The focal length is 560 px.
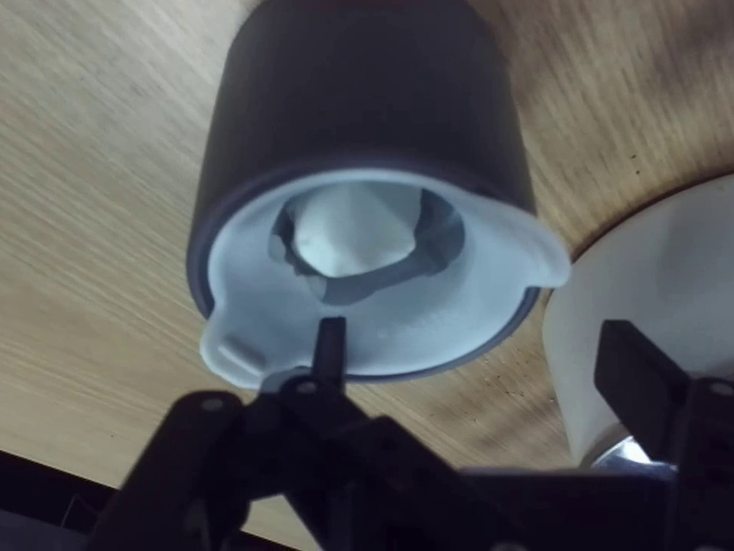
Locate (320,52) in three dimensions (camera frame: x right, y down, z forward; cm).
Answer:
(-1.1, -5.3, 13.3)

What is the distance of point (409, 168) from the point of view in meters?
0.111

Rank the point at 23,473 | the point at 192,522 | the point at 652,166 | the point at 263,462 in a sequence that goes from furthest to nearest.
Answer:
the point at 23,473
the point at 652,166
the point at 263,462
the point at 192,522

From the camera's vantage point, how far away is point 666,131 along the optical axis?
7.83 inches

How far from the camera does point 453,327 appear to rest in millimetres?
159

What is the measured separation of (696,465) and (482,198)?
6.0 centimetres

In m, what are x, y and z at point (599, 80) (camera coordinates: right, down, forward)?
(0.077, -0.064, 0.184)

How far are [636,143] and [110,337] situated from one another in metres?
0.262

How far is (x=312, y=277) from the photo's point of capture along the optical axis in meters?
0.160

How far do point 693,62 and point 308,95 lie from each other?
0.132 meters

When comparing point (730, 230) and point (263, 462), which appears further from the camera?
point (730, 230)

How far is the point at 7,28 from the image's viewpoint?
171mm

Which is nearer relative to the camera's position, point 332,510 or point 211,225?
point 332,510

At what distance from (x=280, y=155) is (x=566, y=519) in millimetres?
84

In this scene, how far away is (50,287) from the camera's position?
0.864 feet

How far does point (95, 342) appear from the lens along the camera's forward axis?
0.298 meters

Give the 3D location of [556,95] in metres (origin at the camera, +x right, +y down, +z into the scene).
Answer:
(0.064, -0.060, 0.188)

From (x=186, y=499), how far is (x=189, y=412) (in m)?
0.024

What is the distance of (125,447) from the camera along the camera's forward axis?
0.397 meters

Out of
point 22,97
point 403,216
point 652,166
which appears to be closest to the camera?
point 403,216

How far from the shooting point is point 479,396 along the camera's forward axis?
343 millimetres

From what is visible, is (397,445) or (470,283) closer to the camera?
(397,445)

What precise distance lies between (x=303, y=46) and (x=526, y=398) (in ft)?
0.888
